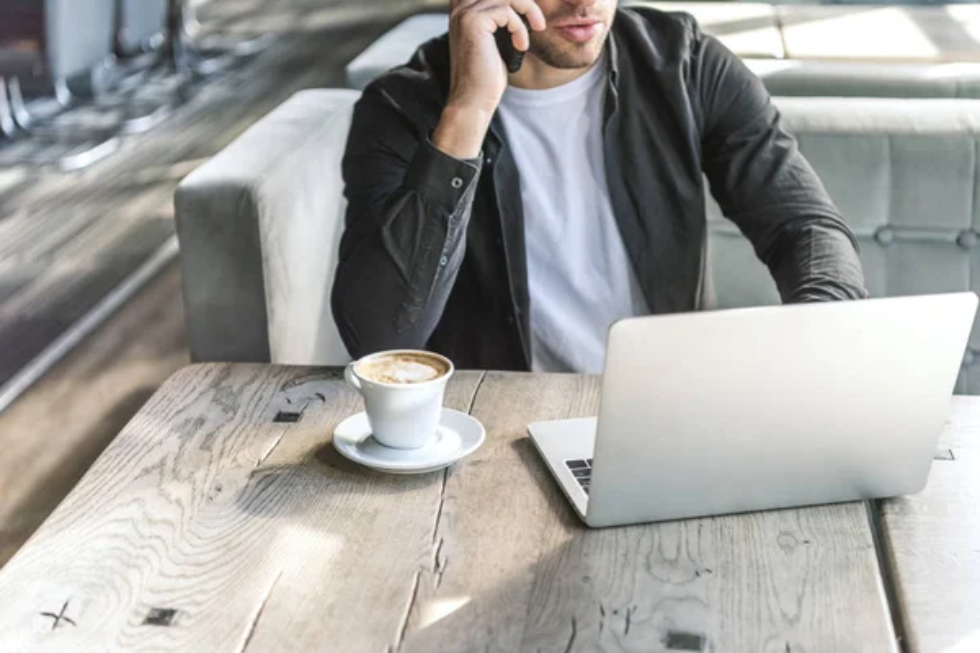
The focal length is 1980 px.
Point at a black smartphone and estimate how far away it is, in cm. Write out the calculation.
Location: (510, 48)
Endpoints: (512, 72), (521, 15)
Apparent size = sqrt((521 - 512)^2 + (72 - 15)^2) = 58 px
Real size ≈ 6.8 cm
Distance = focal length * real size / apparent size = 1980 * 6.8 / 58 = 232.1 cm
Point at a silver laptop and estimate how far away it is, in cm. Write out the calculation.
Location: (763, 410)
Endpoints: (544, 456), (959, 364)
Apparent size = sqrt((959 - 544)^2 + (456 - 364)^2) = 425 px
Real size ≈ 38.0 cm
Distance = focal length * real size / apparent size = 1980 * 38.0 / 425 = 177.0 cm
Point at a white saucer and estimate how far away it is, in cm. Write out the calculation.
Location: (410, 461)
Endpoints: (335, 448), (482, 441)
Apparent size = sqrt((482 - 335)^2 + (448 - 441)^2) = 147 px
Real size ≈ 14.5 cm
Distance = focal length * real size / apparent size = 1980 * 14.5 / 147 = 195.3 cm
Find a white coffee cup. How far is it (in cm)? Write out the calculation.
Location: (400, 397)
Endpoints: (378, 353), (427, 443)
Apparent size = sqrt((427 - 378)^2 + (443 - 353)^2) = 102 px
Real size ≈ 9.9 cm
Distance = focal length * real size / apparent size = 1980 * 9.9 / 102 = 192.2 cm
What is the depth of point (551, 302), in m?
2.547
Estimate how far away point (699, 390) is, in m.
1.752
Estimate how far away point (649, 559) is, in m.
1.769
